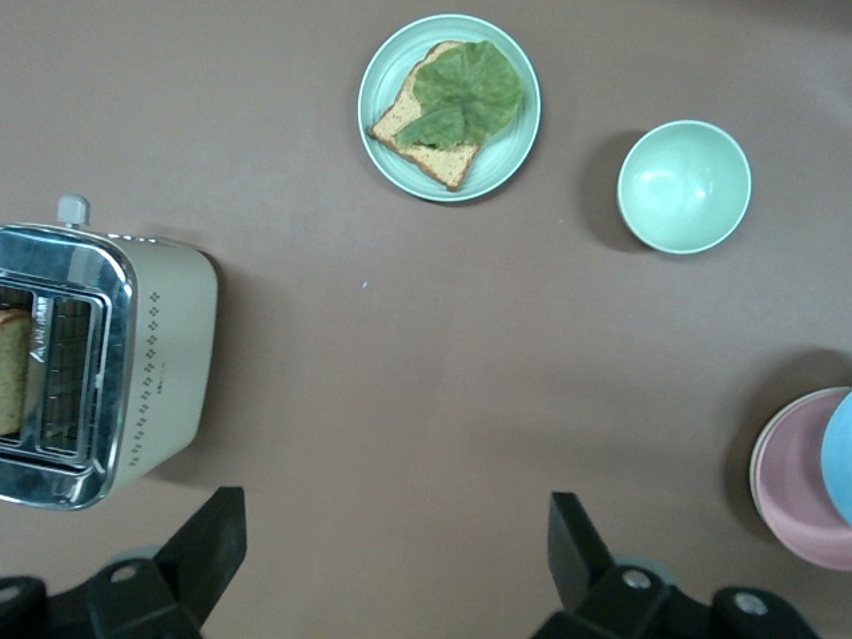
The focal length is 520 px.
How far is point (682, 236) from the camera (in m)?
0.561
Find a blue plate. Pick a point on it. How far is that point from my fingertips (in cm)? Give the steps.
Where the fingertips would meet: at (397, 520), depth ≈ 16.4 cm
Blue plate: at (406, 47), depth ≈ 56.8 cm
Forward = object depth - fingertip depth = 56.8 - 16.4 = 40.4 cm
Right of the fingertips ≈ -1.6 cm
Down from the fingertips ≈ -37.0 cm
Straight-line distance = sqrt(forward^2 + right^2 + down^2) = sqrt(40.4^2 + (-1.6)^2 + (-37.0)^2) = 54.8 cm
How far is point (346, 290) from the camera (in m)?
0.604
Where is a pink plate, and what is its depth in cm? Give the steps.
Location: (794, 505)
Opposite edges: (801, 398), (801, 557)
Span in the image = 557 - 398 = 159 px
True span ≈ 17.9 cm
Depth = focal length * true span / span in the image = 520 * 17.9 / 159 = 58.5 cm
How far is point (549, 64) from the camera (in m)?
0.571
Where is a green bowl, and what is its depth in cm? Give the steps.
Location: (684, 179)
Opposite edges: (684, 120), (684, 253)
Span in the image = 253 - 120 = 133 px
True span ≈ 13.7 cm
Depth = focal length * true span / span in the image = 520 * 13.7 / 133 = 53.6 cm
